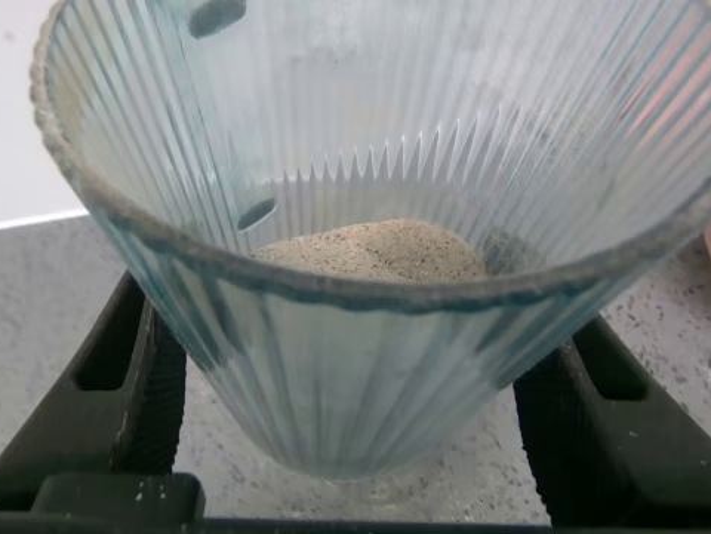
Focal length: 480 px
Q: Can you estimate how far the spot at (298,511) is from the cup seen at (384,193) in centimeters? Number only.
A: 17.3
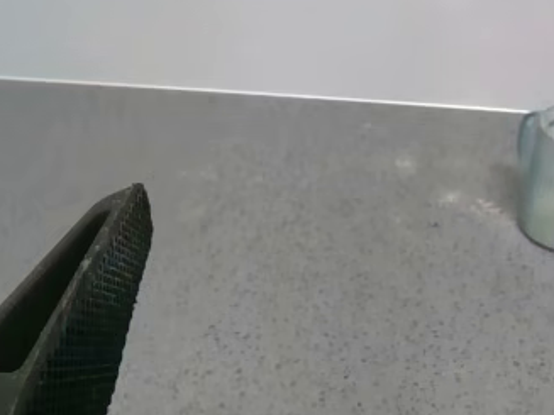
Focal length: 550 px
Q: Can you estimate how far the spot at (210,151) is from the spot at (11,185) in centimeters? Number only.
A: 22.0
